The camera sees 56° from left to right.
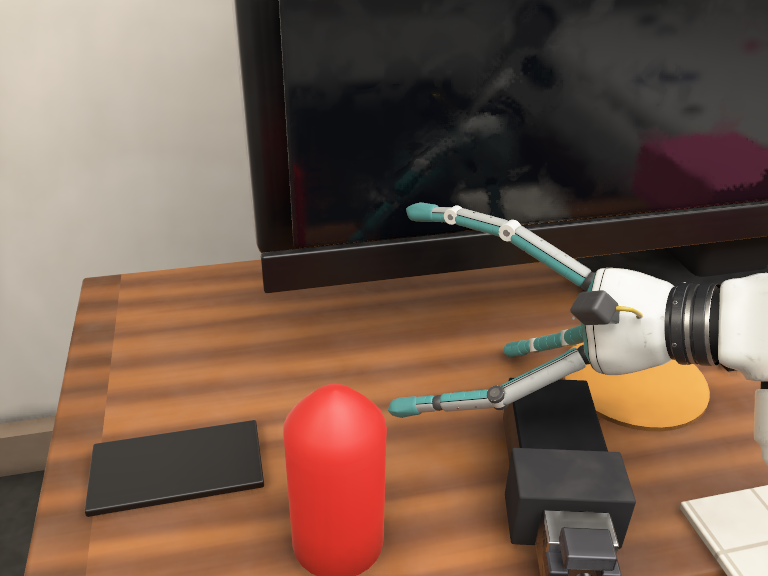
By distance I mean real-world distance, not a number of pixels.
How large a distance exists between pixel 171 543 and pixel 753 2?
0.652 meters

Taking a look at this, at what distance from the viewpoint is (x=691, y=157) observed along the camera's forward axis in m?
0.690

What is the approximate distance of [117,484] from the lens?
0.587 metres

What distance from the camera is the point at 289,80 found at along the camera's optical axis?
0.561 m

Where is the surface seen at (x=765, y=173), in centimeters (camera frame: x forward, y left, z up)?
(72.2, -38.2, 11.5)

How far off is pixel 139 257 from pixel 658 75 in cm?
119.4

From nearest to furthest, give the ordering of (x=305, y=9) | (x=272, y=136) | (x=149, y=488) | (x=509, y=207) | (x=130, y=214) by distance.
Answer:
(x=305, y=9) → (x=149, y=488) → (x=272, y=136) → (x=509, y=207) → (x=130, y=214)

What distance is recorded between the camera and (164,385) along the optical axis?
27.55 inches

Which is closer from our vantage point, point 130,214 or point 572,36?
point 572,36

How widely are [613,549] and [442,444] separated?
190mm

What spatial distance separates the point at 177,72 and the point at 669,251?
37.17 inches

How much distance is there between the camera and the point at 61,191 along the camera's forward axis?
1.426 meters

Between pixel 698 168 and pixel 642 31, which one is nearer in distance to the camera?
pixel 642 31

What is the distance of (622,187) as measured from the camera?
2.267 feet

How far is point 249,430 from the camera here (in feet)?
2.101

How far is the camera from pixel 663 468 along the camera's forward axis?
0.623 meters

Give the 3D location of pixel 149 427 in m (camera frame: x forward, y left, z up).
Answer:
(0.652, 0.212, -0.126)

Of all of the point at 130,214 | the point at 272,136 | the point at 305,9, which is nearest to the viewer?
the point at 305,9

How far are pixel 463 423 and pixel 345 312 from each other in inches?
8.18

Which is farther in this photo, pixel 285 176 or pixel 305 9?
pixel 285 176

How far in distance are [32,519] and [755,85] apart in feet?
5.322

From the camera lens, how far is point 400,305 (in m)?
0.819

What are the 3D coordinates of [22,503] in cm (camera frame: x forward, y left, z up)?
(163.9, 82.1, -48.9)
